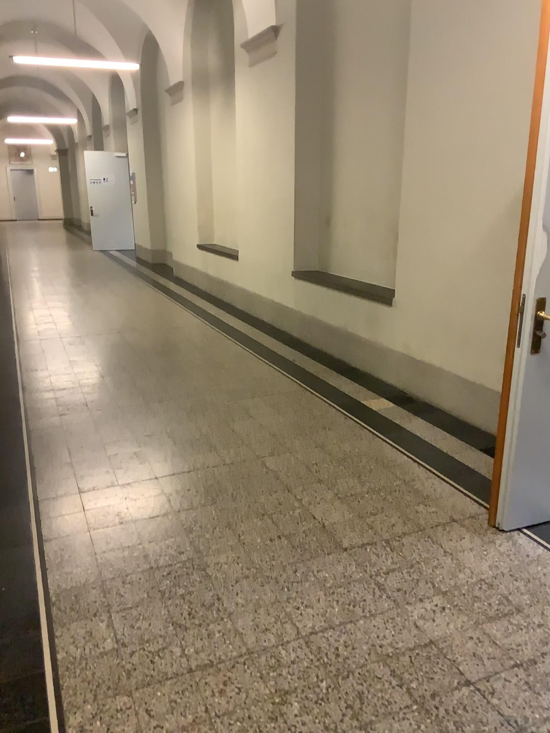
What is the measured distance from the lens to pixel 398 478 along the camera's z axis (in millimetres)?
3277

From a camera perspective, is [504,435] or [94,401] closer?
[504,435]

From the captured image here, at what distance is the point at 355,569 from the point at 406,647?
0.45 metres

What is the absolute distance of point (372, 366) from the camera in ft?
16.4

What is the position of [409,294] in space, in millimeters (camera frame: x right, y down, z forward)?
(1019, -477, 4562)

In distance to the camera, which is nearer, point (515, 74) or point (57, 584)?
point (57, 584)

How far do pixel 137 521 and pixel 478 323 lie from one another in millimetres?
2422

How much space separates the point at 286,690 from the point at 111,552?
104 centimetres

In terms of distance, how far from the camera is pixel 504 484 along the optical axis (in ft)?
8.87

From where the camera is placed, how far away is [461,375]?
412cm

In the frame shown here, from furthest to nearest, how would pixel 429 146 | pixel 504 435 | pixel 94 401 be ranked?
pixel 94 401
pixel 429 146
pixel 504 435

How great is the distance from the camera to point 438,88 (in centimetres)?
398

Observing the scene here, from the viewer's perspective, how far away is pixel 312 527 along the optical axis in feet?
9.20

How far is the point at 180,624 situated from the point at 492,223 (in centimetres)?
282

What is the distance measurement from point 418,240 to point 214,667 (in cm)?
325

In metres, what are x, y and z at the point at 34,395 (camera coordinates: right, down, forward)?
(-1.78, 0.27, 4.53)

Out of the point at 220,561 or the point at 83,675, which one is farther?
the point at 220,561

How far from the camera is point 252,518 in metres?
2.87

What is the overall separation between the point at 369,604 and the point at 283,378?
111 inches

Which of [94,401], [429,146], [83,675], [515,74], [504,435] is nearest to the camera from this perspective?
[83,675]

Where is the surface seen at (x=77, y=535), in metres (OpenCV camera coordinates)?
(-0.88, 0.79, 2.72)

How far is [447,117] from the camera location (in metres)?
3.92

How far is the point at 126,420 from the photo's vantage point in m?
4.05
